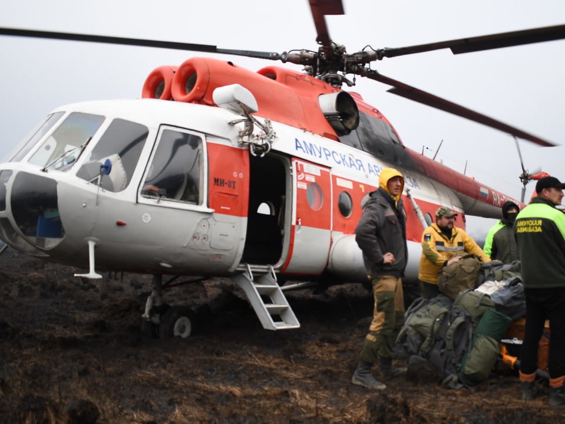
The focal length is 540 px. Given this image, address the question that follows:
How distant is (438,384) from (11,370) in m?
3.70

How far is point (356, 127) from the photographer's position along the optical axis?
8710 millimetres

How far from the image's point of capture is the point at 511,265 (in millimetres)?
5461

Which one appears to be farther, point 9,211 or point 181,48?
point 181,48

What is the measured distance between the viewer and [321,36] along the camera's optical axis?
796 cm

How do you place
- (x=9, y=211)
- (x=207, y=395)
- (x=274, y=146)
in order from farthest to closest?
1. (x=274, y=146)
2. (x=9, y=211)
3. (x=207, y=395)

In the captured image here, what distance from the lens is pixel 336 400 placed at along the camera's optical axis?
4277 mm

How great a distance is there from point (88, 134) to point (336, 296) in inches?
281

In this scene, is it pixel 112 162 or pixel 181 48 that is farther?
pixel 181 48

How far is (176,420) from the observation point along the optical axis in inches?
144

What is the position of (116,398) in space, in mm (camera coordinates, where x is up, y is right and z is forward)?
(-1384, -1226, 4099)

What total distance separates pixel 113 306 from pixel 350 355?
4.50m

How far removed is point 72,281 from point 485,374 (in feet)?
34.8

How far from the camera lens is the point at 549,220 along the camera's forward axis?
417 cm

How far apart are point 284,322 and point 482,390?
2.56 m

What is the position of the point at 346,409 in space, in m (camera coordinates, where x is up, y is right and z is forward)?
(-1.46, 0.47, 3.98)

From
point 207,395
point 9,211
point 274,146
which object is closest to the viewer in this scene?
point 207,395

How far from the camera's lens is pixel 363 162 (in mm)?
8533

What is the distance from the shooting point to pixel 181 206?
584cm

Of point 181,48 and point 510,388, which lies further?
point 181,48

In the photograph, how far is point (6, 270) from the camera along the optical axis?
48.6ft

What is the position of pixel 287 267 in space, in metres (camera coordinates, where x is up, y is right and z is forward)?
(-0.71, 0.06, 6.90)

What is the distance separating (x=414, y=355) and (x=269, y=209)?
512cm
